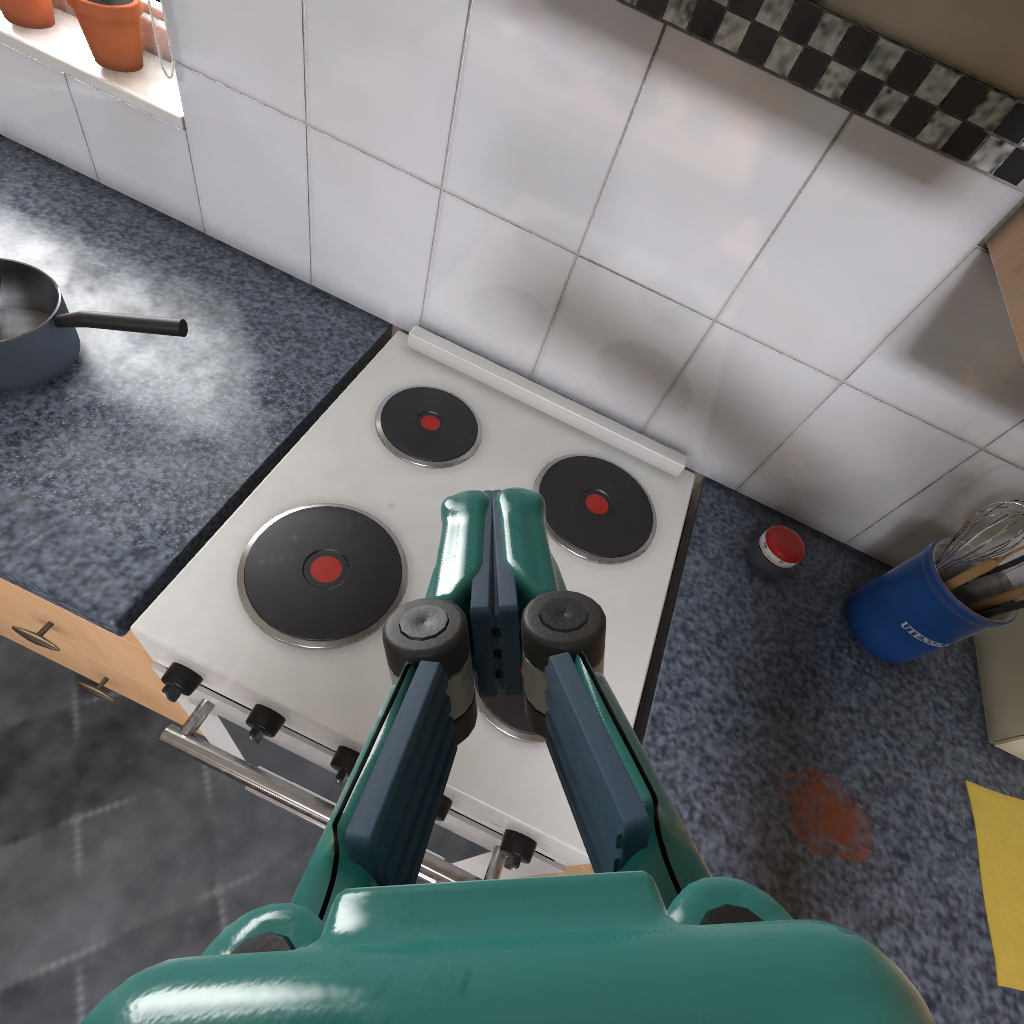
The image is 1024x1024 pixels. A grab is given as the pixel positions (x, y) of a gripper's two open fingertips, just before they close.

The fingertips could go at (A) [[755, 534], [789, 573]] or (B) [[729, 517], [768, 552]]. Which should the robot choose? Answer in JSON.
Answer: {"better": "A", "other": "finger_hits_object"}

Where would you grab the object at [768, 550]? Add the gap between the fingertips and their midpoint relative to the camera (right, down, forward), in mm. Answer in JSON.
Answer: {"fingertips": [[755, 531], [795, 573]], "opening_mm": 81, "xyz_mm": [391, 59, 855]}

